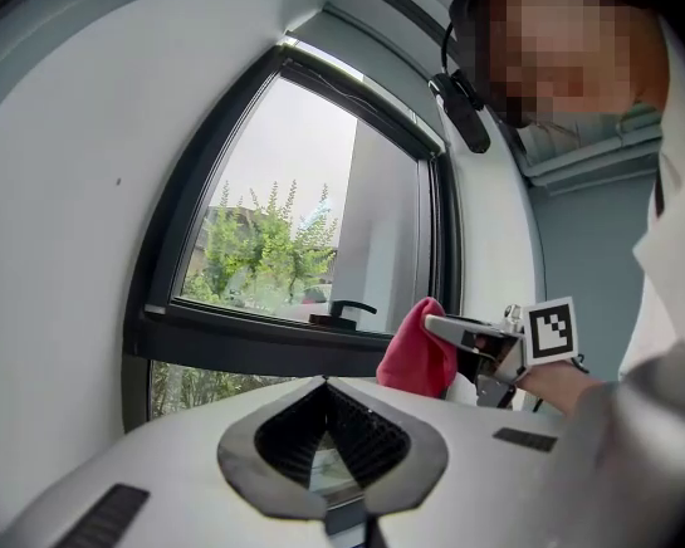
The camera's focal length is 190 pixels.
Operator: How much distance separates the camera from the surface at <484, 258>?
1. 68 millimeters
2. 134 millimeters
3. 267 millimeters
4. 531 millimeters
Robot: 4.
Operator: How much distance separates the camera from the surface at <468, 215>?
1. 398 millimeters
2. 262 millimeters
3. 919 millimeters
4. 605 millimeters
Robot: 4.
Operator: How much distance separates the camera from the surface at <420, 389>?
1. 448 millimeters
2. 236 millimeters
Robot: 2.
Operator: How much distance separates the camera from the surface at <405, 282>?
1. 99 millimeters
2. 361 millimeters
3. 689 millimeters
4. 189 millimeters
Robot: 3.
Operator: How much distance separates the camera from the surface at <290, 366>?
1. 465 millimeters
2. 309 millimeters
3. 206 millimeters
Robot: 2.
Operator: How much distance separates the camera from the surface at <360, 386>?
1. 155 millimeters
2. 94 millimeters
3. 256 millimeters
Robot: 2.
